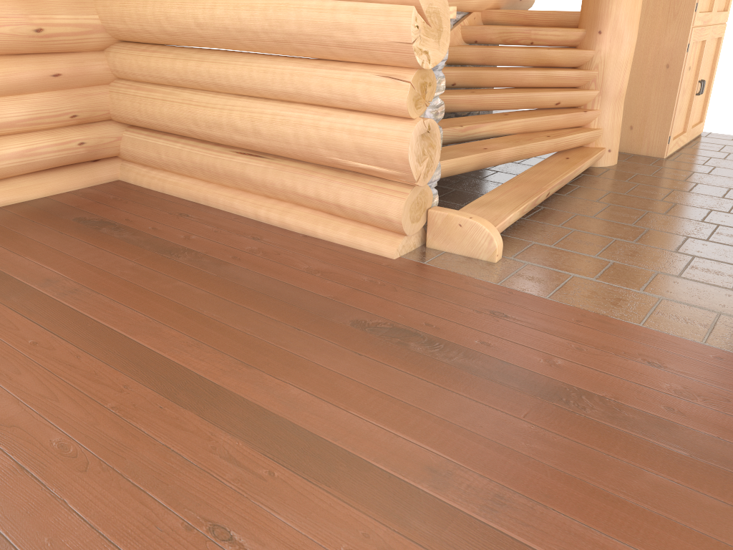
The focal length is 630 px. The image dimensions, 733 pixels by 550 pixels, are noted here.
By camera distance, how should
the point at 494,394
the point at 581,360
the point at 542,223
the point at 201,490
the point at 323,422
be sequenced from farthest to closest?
the point at 542,223 > the point at 581,360 > the point at 494,394 > the point at 323,422 > the point at 201,490

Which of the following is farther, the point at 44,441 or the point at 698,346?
the point at 698,346

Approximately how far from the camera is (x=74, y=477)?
2.22 m

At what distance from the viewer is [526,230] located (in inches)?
183

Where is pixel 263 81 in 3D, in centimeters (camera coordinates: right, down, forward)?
(-71, -133, 437)

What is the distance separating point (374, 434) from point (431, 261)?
5.93ft

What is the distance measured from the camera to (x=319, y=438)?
244 cm

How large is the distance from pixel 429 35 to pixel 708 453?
2588mm

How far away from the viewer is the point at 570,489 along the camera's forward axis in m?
2.20

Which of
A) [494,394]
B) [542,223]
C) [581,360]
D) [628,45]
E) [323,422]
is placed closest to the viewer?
[323,422]

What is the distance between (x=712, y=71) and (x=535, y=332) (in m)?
6.30

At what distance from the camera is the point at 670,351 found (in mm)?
3074

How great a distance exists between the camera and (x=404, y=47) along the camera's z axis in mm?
3604

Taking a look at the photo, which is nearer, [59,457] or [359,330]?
[59,457]

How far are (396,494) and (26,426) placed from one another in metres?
1.47

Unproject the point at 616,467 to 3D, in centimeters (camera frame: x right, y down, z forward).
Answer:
(91, 70, 231)

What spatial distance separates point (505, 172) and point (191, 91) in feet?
9.87

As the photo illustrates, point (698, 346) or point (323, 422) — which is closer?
point (323, 422)

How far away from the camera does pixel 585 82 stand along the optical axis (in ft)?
20.4

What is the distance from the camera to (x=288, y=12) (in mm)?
3957

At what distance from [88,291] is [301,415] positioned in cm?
174

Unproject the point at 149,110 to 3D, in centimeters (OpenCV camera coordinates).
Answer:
(-179, -135, 523)

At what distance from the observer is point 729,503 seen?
2.15 metres
